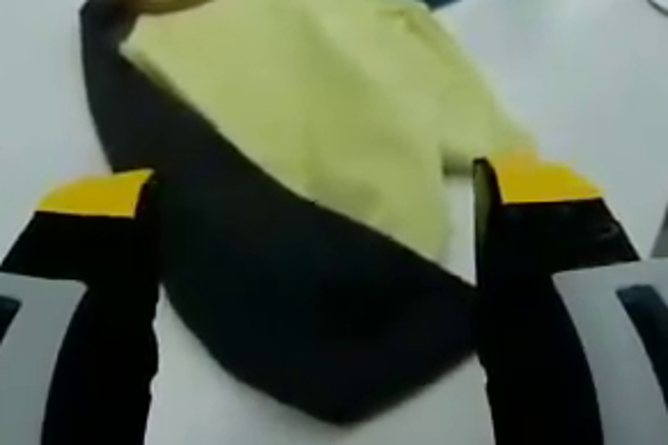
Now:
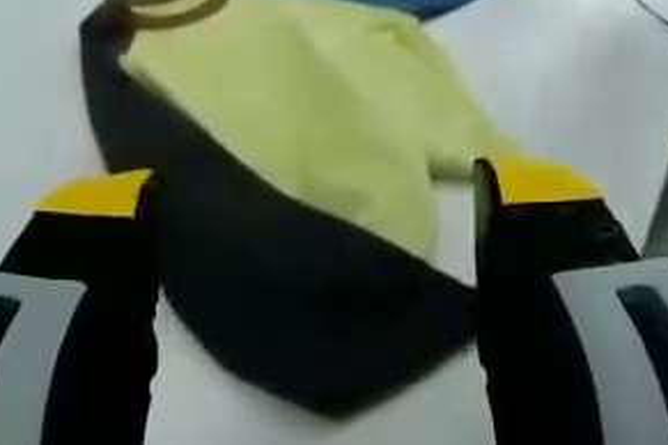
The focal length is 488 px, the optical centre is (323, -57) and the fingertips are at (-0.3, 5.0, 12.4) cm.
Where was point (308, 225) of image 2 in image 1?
[317, 224]
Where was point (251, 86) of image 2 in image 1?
[258, 74]
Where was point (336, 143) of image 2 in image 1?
[346, 136]
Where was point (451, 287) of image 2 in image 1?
[460, 289]
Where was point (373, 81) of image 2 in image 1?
[383, 70]
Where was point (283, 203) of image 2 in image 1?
[292, 201]
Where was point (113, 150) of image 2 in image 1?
[114, 141]
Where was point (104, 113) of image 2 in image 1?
[105, 102]
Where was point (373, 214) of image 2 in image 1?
[384, 213]
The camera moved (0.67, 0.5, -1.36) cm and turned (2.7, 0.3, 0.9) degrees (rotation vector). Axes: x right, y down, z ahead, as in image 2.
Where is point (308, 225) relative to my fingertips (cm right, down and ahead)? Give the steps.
In image 1: (317, 224)
Lens distortion: noticeable, but triangulation still works here
Corrected for the turn = (317, 224) rotated by (-2.7, -0.3, -0.9) degrees = (319, 256)
Shift in y = 256 − 225 = 31 px
Pixels from centre = 256 − (-57) = 313 px
Depth = (focal length × move down − pixels from centre × move ahead) ÷ shift = (488 × 0.5 − 313 × (-1.36)) ÷ 31 = (244 − (-425.68)) ÷ 31 = 669.68 ÷ 31 = 21.6 cm
Right of the camera ≈ -0.7 cm
Down from the camera ≈ 14.2 cm
Offset = (right, down, depth) − fingertips = (-0.7, 14.2, 21.6) − (-0.3, 5.0, 12.4) = (-0.4, 9.2, 9.2) cm
Between the fingers? no
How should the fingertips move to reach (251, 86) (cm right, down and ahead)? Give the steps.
In image 1: (258, 74)
Lens distortion: too large to triangulate
Estimated depth ≈ 35.9 cm
Right of the camera ≈ -5.5 cm
Down from the camera ≈ 10.9 cm
Offset = (right, down, depth) − fingertips = (-5.5, 10.9, 35.9) − (-0.3, 5.0, 12.4) = (-5.2, 5.9, 23.5) cm
Between the fingers? no
